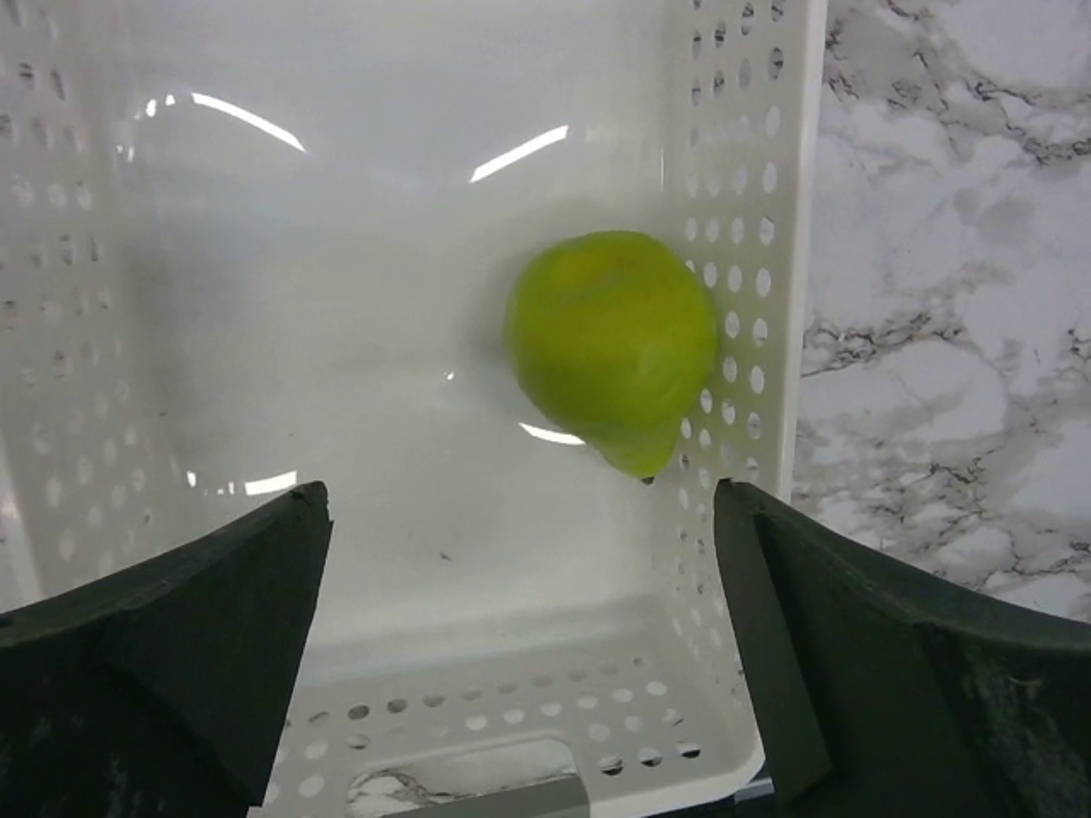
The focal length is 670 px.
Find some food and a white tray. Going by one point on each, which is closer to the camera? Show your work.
Food: at (611, 319), depth ~ 19.5 cm
White tray: at (275, 205), depth ~ 22.5 cm
Comparison: 19.5 < 22.5
Closer to the camera: food
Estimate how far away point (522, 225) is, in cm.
24.4
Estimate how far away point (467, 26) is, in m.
0.223
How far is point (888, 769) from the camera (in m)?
0.075
